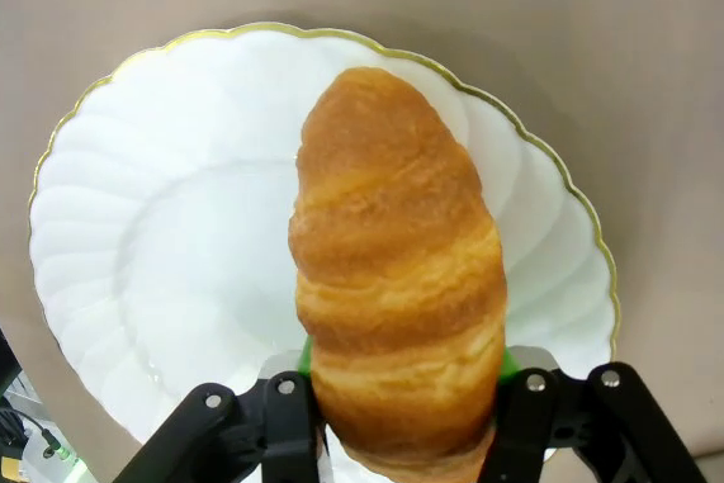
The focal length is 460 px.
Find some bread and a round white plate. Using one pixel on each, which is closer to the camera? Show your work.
Bread: pixel (396, 247), depth ≈ 9.2 cm
Round white plate: pixel (162, 199), depth ≈ 13.4 cm
Comparison: 9.2 < 13.4
Closer: bread
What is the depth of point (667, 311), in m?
0.145
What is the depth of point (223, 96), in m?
0.113
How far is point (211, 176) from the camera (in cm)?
12.9
